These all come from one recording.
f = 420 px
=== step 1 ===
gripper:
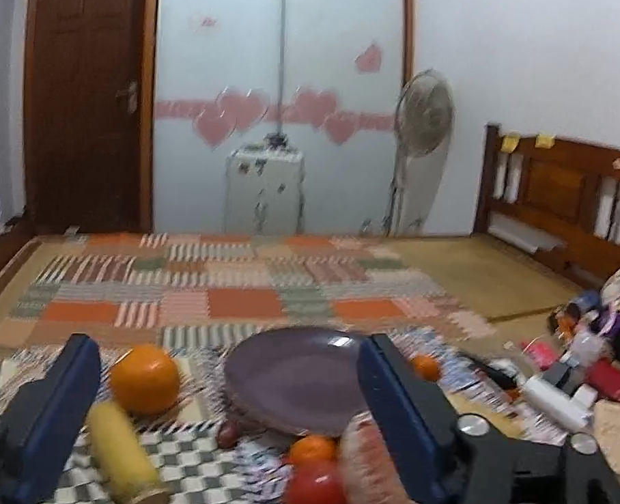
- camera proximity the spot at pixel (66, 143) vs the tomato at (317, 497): The tomato at (317, 497)
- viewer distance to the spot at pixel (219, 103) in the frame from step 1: 2.12 m
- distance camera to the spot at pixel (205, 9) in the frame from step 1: 1.93 m
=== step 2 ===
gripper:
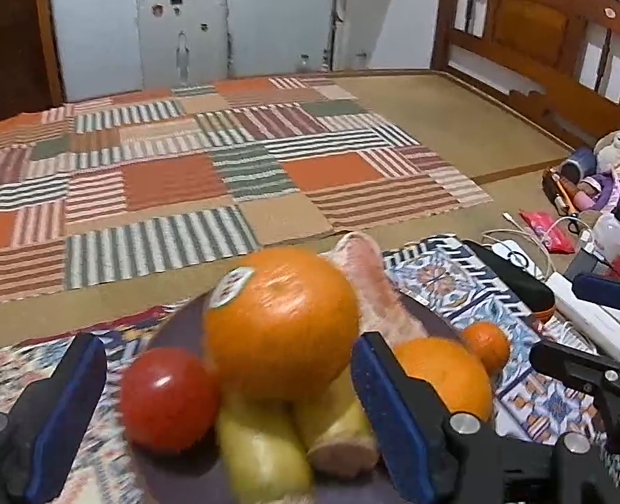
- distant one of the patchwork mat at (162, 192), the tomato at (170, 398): The patchwork mat
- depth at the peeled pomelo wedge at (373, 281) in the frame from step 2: 0.26 m
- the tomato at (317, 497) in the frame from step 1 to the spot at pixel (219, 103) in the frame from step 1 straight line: 2.16 m
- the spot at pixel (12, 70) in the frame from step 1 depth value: 2.11 m
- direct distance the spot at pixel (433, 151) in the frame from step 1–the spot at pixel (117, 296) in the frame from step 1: 1.82 m
